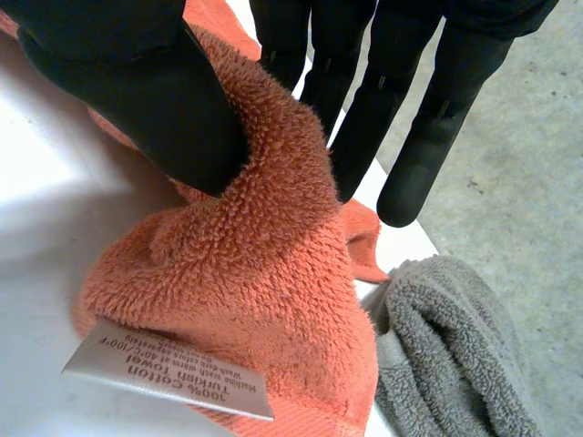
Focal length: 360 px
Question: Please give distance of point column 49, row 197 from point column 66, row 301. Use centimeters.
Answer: Straight line: 4.4 cm.

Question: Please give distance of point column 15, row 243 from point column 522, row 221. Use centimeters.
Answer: Straight line: 63.3 cm.

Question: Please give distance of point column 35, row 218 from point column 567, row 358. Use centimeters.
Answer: Straight line: 72.3 cm.

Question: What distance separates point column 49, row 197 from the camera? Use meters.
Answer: Estimated at 0.141 m.

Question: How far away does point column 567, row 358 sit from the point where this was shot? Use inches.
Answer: I'd estimate 22.1 in.

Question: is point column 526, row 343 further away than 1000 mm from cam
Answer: no

